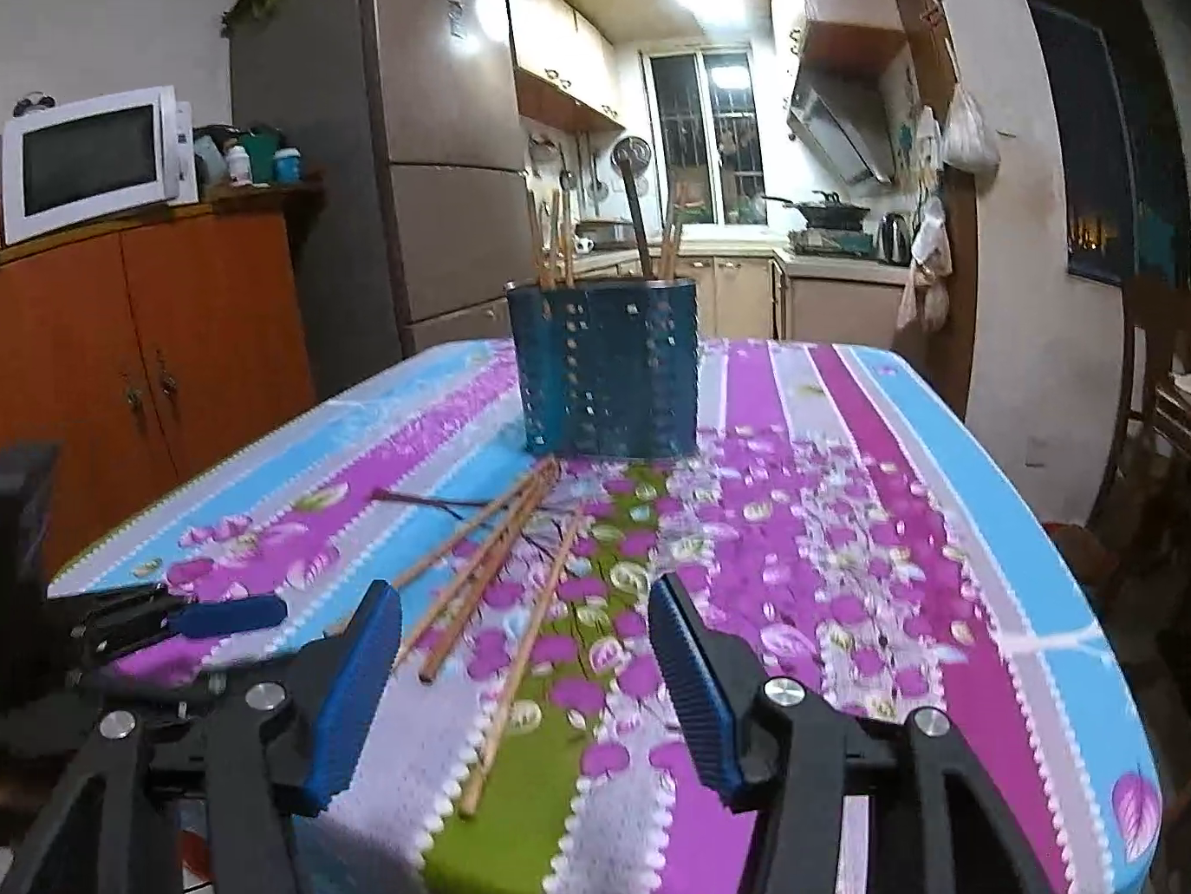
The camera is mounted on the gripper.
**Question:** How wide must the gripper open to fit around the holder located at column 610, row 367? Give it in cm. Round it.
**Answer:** 14 centimetres.

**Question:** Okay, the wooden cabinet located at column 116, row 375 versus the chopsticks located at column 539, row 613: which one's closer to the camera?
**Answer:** The chopsticks.

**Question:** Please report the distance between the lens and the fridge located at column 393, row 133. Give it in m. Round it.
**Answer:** 0.93 metres.

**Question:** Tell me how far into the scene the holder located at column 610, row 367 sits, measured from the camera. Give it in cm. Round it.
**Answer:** 39 centimetres.

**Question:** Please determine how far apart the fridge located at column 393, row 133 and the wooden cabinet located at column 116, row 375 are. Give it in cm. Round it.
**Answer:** 72 centimetres.

